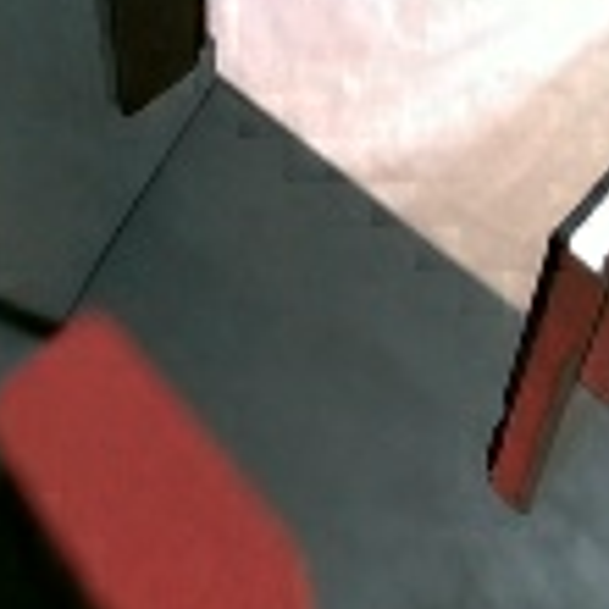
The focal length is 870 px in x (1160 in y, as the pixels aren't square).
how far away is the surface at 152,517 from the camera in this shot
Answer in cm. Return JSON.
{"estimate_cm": 12.5}
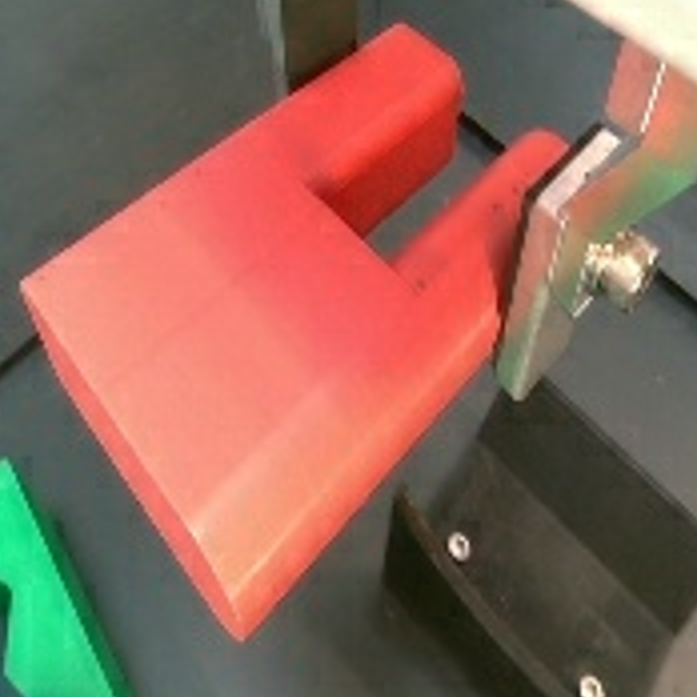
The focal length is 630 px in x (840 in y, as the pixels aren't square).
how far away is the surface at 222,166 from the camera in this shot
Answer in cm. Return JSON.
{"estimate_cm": 14.1}
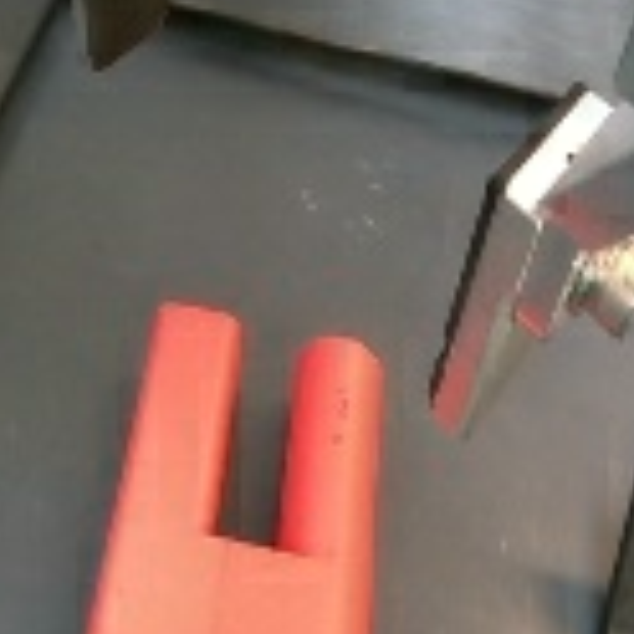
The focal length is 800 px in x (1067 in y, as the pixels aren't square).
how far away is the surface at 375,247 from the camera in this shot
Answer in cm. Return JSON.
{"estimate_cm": 26.7}
